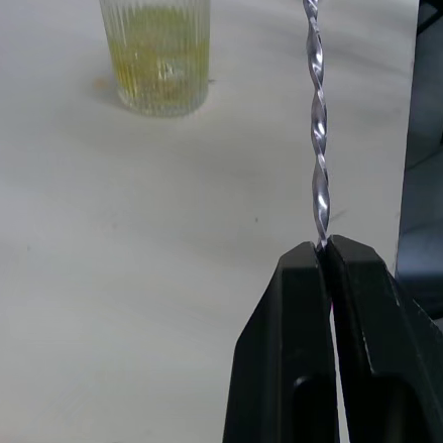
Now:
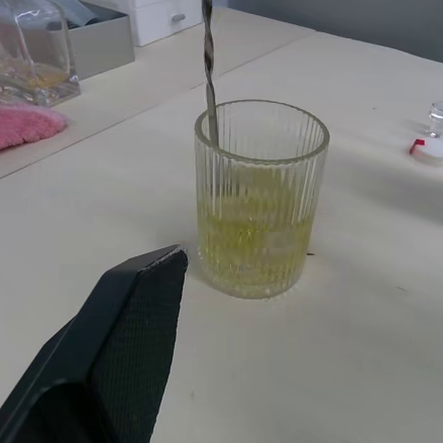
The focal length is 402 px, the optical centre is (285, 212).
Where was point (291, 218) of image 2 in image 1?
[188, 42]
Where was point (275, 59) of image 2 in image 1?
out of view
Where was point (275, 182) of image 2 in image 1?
[170, 8]
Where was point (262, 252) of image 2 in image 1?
[170, 76]
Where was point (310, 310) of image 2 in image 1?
[216, 123]
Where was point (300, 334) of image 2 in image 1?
[211, 140]
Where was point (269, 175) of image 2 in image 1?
[164, 2]
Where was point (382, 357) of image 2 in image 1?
[275, 148]
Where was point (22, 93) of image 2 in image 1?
out of view
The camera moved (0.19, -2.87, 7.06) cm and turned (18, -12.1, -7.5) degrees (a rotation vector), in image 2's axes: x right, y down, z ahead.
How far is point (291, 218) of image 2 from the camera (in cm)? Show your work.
Same point in image 1: (188, 42)
Lens distortion: small
Without the rotation = (188, 42) rotated by (-18, 12.1, 7.5) degrees = (292, 175)
Shift in y = 175 - 218 = -43 px
Pixels from centre = 175 - 212 = -37 px
Depth = (focal length · move down - pixels from centre · move ahead) / shift = (402 · (-2.87) - (-37) · 7.06) / (-43) = (-1153.74 - (-261.22)) / (-43) = -892.52 / (-43) = 20.8 cm
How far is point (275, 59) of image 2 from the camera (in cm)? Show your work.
Same point in image 1: out of view, so can't triangulate
Depth ≈ 56.3 cm
